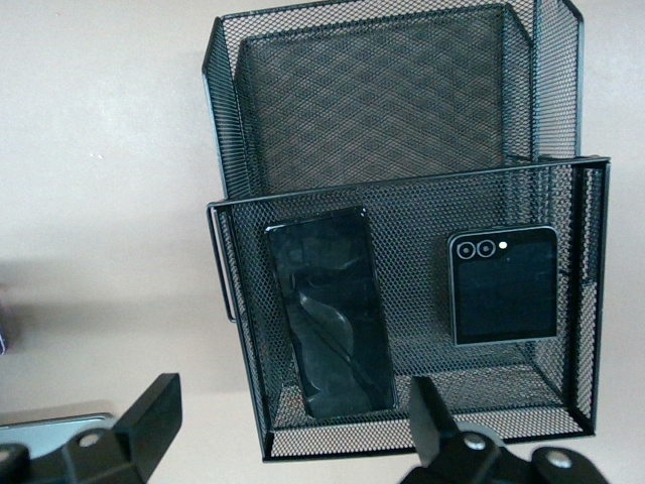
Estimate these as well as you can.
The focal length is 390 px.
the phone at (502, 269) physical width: 7 centimeters
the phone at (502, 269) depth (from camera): 26 centimeters
